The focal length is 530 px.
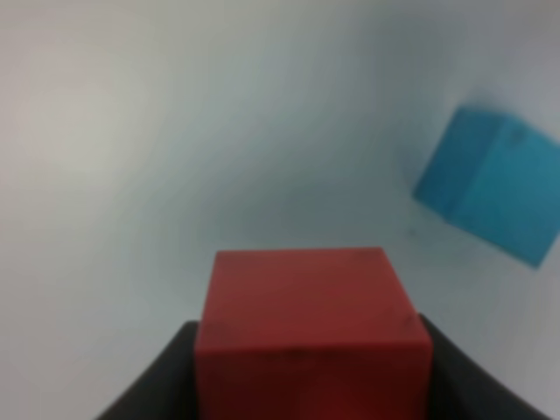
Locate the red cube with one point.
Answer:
(311,332)

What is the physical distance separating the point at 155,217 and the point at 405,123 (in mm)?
109

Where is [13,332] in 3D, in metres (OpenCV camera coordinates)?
(-0.109, 0.049, 0.219)

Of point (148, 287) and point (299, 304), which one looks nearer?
point (299, 304)

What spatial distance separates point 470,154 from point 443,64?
4.4 cm

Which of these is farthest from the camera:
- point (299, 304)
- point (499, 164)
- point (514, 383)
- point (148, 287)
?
point (148, 287)

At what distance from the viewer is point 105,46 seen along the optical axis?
0.651 feet

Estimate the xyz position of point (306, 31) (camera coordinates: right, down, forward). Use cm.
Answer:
(1.0, -6.9, 20.6)

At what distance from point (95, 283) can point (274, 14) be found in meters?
0.128

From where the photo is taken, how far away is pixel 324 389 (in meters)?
0.107

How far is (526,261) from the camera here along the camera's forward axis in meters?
0.197

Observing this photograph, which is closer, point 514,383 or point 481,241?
point 514,383

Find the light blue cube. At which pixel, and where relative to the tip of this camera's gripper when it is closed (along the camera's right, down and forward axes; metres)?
(490, 184), offset (0.070, -0.039, 0.067)

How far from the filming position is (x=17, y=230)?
0.689 feet

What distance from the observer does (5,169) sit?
204 millimetres

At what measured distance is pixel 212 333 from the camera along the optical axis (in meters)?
0.109

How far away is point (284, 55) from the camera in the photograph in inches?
8.17

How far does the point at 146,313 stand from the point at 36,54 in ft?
0.358

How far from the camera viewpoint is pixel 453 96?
221 millimetres
